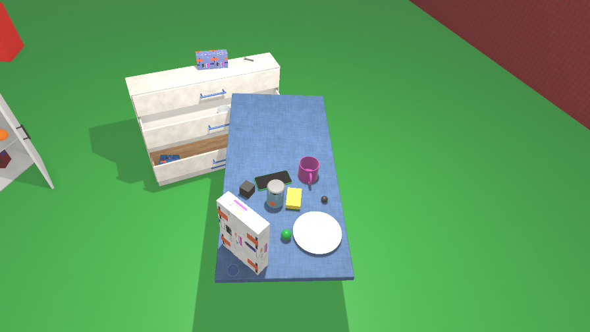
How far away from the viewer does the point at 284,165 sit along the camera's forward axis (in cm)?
172.6

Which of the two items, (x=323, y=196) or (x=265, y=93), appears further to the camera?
(x=265, y=93)

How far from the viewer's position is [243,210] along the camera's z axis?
1.19m

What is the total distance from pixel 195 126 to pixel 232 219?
3.509 feet

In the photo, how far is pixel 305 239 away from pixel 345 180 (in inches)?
48.42

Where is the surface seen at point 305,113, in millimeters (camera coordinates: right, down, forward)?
(55, -285, 1989)

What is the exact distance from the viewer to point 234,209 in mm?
1193

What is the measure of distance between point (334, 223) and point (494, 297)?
50.64 inches

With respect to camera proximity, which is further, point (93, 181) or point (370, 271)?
point (93, 181)

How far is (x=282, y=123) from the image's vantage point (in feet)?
6.30

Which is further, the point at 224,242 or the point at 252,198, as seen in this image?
the point at 252,198

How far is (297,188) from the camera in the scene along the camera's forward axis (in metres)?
1.64

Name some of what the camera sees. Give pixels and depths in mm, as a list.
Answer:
- phone [266,178]: 1652 mm
- ball [232,270]: 1312 mm
- box [243,232]: 1205 mm
- sponge [294,199]: 1555 mm

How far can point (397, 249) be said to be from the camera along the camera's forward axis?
2.29 m

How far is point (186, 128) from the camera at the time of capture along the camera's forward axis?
2103 millimetres

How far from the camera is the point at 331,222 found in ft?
4.98

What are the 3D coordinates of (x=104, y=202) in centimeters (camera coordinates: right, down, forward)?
(-122.3, 23.4, 234.8)

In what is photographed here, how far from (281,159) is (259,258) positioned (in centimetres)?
60.4
